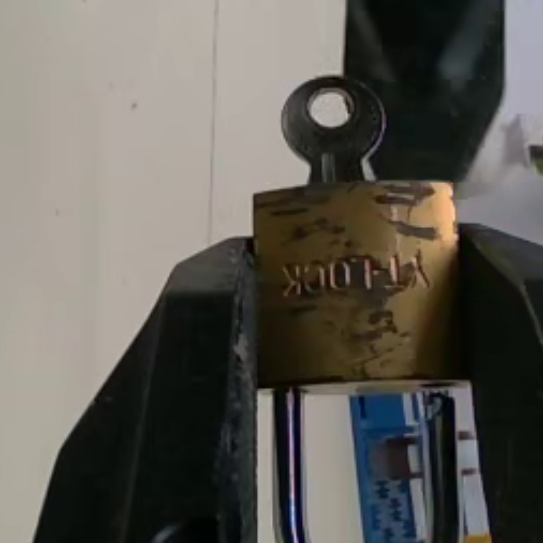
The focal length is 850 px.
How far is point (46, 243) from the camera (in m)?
0.27
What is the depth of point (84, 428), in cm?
6.8
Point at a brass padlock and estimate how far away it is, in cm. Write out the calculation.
Location: (353, 247)
Opposite edges: (254, 236), (455, 229)
Apparent size = √((455 − 254)² + (236 − 229)²) = 201 px
Physical size ≈ 2.3 cm
Distance from the camera = focal length × physical size / apparent size = 850 × 2.3 / 201 = 9.7 cm
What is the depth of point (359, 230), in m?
0.09
